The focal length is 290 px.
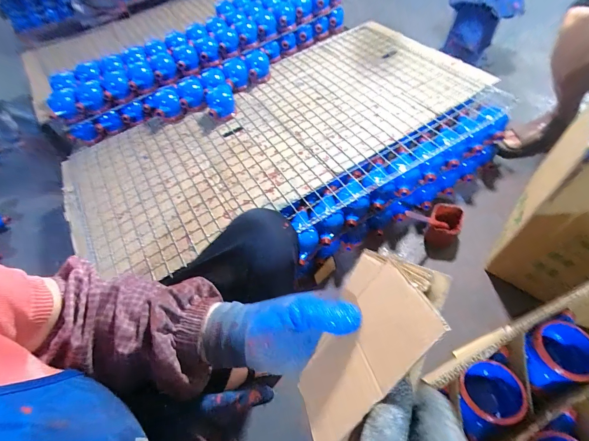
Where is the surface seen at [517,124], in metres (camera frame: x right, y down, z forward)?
(0.776, -0.334, 1.021)

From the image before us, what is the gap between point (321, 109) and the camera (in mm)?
918

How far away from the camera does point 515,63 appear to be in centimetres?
133.4

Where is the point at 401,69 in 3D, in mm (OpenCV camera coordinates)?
(357, -505, 978)

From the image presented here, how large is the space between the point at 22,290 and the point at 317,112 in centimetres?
82.8

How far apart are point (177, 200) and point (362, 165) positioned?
49.7 cm

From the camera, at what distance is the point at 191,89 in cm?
93.0

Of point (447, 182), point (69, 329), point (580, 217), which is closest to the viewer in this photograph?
point (69, 329)

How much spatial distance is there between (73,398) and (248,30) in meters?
1.166

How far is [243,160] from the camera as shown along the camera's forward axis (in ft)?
2.735

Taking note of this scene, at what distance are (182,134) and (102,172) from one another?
0.258m

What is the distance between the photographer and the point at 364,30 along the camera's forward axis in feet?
3.655

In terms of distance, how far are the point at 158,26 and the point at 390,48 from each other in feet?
3.363

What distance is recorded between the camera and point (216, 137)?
90.4cm

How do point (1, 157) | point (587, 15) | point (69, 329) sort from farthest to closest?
1. point (1, 157)
2. point (587, 15)
3. point (69, 329)

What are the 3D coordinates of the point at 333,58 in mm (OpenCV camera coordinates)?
(139, -579, 1042)

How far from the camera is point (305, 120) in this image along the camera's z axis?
0.903 meters

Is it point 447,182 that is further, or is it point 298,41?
point 298,41

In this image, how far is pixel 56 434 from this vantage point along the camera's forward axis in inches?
8.01

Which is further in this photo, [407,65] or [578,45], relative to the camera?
[407,65]

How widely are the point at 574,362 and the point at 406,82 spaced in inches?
32.37

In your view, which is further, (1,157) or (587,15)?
(1,157)

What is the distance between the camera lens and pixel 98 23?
4.376ft
